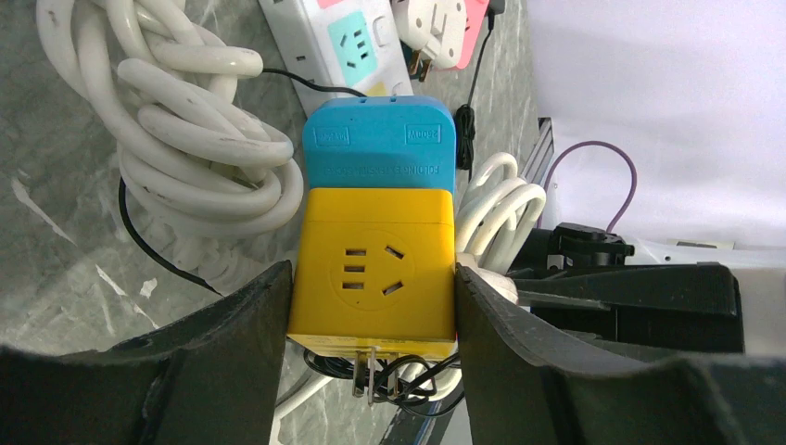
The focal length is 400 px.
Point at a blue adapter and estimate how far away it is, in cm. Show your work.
Pixel: (377, 139)
Edge pixels: (303, 140), (456, 145)
Apparent size = √((456 − 303)² + (145 − 140)²) = 153 px
True size ≈ 5.6 cm
Depth = focal length × true size ÷ apparent size = 400 × 5.6 ÷ 153 = 14.6 cm
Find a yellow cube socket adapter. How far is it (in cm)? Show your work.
Pixel: (372, 298)
Edge pixels: (371, 349), (373, 189)
Apparent size = √((373 − 371)² + (349 − 189)²) = 160 px
True size ≈ 5.5 cm
Depth = focal length × true size ÷ apparent size = 400 × 5.5 ÷ 160 = 13.8 cm
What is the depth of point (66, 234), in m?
0.15
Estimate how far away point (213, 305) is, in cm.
10.1
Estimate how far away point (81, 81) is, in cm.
11.3
